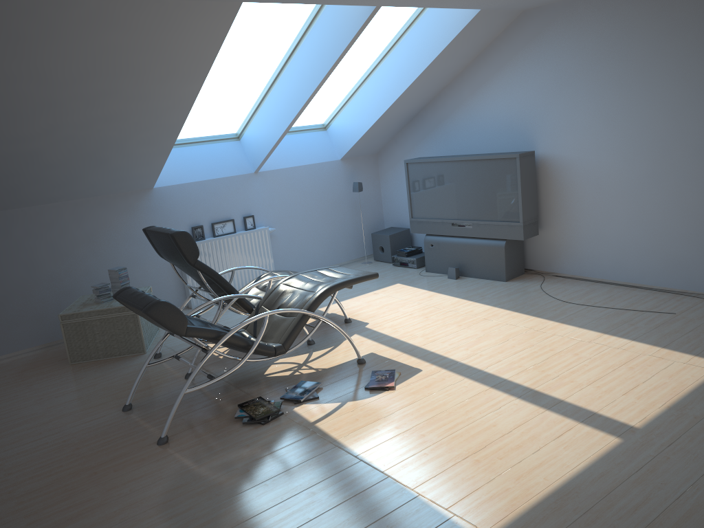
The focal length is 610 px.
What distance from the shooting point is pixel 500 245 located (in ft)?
22.8

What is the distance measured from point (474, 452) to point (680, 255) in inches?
139

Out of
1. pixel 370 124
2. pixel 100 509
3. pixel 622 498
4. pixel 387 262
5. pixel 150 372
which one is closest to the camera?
pixel 622 498

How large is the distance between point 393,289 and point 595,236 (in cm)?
231

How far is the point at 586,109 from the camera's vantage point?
20.5 feet

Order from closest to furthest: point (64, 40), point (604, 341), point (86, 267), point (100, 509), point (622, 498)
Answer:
point (622, 498), point (100, 509), point (64, 40), point (604, 341), point (86, 267)

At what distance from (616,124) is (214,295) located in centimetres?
423

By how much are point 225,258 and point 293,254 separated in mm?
1079

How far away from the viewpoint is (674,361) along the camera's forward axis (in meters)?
4.44

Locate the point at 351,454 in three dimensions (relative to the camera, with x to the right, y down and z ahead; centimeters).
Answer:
(0, 115, 369)

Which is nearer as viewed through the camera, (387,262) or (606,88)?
(606,88)

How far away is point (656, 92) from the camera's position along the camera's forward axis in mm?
5677

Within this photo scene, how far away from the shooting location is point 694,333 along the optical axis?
490cm

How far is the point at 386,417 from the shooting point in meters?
4.10

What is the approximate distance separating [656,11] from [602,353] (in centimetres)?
319

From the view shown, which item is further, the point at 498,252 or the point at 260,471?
the point at 498,252

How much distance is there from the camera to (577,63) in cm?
623

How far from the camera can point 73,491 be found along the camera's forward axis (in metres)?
3.64

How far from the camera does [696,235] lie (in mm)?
5673

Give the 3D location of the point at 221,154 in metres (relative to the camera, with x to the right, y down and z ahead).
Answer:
(-1.65, -1.39, 7.73)

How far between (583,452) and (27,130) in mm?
4841

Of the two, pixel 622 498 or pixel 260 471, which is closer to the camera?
pixel 622 498

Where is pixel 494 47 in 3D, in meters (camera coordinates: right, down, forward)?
(1.63, -2.48, 6.98)
